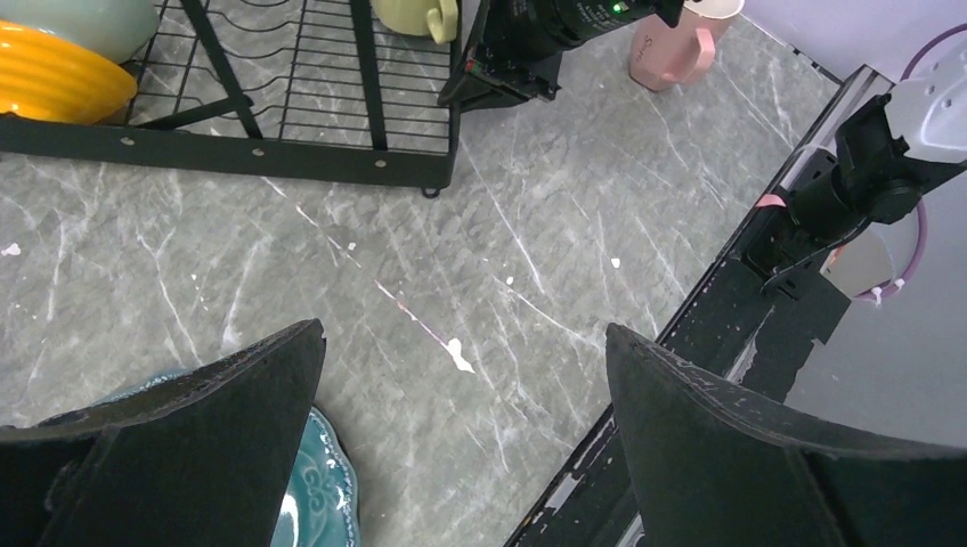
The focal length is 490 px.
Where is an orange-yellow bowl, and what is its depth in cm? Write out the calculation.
Pixel: (65, 86)
Edges: (57, 120), (70, 43)
Size in pixels = sqrt((70 - 57)**2 + (120 - 43)**2) = 78 px
Actual size ~ 5.7 cm
Depth = focal length * actual size / size in pixels = 490 * 5.7 / 78 = 35.8 cm
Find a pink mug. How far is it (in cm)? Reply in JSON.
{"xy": [673, 51], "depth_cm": 49.8}
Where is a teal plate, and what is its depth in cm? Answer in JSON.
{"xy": [317, 523], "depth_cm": 31.5}
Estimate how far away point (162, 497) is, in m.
0.075
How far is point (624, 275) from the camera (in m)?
0.466
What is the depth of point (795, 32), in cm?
66.7
